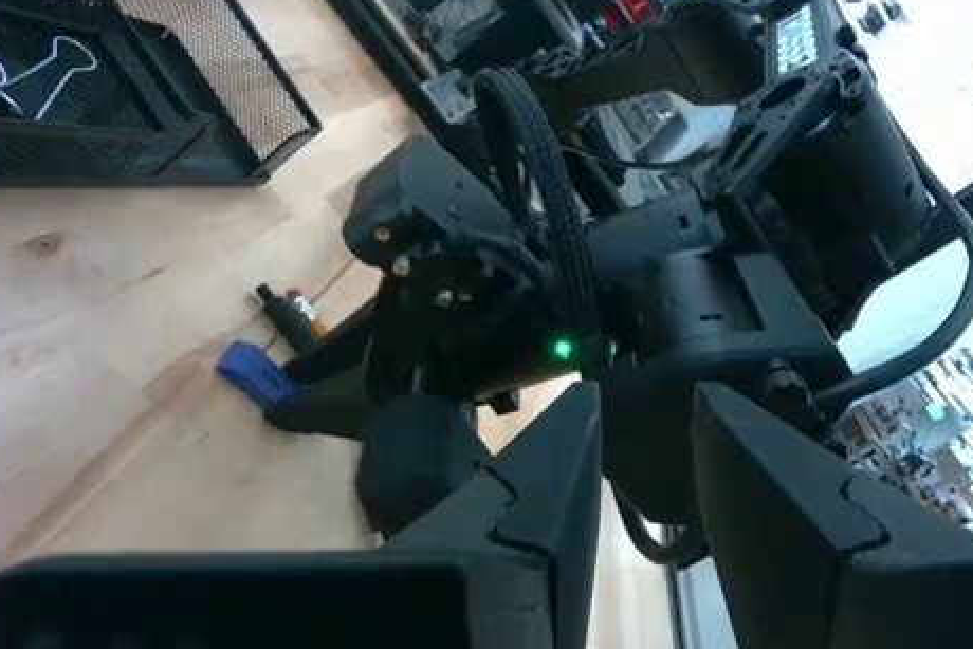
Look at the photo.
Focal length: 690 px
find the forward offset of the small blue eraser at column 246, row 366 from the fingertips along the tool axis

16.6 cm

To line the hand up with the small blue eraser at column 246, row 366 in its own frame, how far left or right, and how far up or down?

left 15.7 cm, then down 7.4 cm

